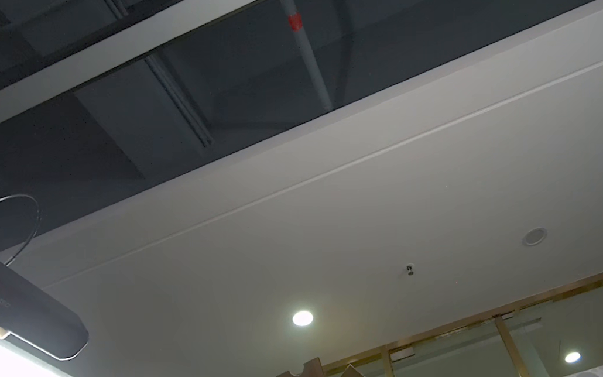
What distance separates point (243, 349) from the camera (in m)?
2.48

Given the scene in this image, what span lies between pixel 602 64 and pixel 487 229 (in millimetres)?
865

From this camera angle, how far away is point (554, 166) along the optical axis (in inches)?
69.84

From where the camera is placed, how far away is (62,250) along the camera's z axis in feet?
6.21

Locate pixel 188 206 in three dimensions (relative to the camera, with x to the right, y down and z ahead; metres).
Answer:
(-0.477, 0.082, 1.776)

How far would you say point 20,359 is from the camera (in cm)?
45.8

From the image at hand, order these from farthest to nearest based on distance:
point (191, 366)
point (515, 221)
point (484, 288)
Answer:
point (191, 366) → point (484, 288) → point (515, 221)

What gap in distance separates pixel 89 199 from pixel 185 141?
1.569 feet

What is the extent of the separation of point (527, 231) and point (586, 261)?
605 millimetres

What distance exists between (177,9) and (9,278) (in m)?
1.09

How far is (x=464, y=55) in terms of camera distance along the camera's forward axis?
1.58 meters

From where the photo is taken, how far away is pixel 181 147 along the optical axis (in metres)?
1.97

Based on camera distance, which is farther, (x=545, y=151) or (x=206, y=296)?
(x=206, y=296)

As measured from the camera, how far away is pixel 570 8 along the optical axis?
150.3 cm

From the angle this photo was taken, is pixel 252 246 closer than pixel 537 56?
No

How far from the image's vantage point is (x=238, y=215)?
1819 millimetres

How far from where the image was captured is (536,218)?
197.7 centimetres

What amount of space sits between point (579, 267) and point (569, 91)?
50.33 inches

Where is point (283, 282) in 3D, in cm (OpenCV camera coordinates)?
(-8.7, 48.4, 212.8)

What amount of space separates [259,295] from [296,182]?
0.76 meters

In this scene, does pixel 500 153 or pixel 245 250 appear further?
pixel 245 250

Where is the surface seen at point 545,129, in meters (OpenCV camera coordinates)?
(1.074, -0.238, 1.646)

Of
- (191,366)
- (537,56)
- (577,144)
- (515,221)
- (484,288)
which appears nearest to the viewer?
(537,56)
